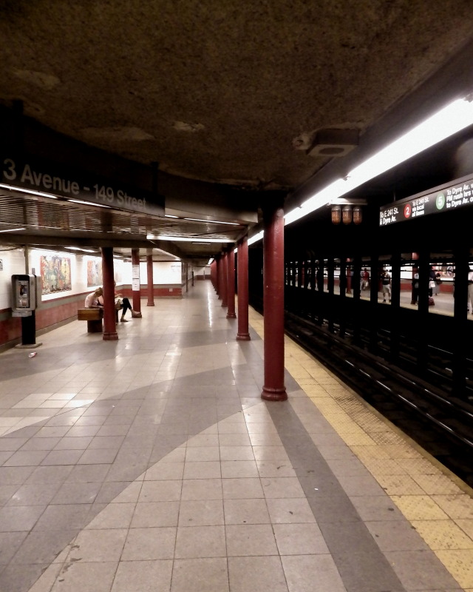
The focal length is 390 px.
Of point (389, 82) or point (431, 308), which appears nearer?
point (389, 82)

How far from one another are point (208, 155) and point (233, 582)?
3268 millimetres

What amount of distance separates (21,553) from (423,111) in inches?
142

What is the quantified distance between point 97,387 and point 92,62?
4.98 m

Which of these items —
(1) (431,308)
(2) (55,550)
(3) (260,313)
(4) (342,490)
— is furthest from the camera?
(3) (260,313)

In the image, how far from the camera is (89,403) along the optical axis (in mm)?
5262

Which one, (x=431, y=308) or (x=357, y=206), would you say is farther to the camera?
(x=431, y=308)

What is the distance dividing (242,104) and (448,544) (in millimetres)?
3124

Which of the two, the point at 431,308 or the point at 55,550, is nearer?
the point at 55,550

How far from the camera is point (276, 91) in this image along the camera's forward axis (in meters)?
2.35

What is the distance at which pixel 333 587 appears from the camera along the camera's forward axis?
2191mm

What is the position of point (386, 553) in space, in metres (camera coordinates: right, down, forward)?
(0.94, 1.60, 2.44)

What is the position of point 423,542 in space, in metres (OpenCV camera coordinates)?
(1.21, 1.59, 2.53)

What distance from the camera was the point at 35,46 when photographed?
1.84 metres

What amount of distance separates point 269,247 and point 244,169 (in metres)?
1.41

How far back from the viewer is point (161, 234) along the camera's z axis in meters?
8.15

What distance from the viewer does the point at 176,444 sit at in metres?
4.00

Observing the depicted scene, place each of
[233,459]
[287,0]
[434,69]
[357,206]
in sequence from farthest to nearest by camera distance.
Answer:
1. [357,206]
2. [233,459]
3. [434,69]
4. [287,0]

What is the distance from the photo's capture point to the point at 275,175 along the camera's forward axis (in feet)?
14.3

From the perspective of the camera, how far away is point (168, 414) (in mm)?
4844

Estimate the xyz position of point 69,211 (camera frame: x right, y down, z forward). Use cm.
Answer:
(-189, -96, 442)

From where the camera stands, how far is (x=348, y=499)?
301cm

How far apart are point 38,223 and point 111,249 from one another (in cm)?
429
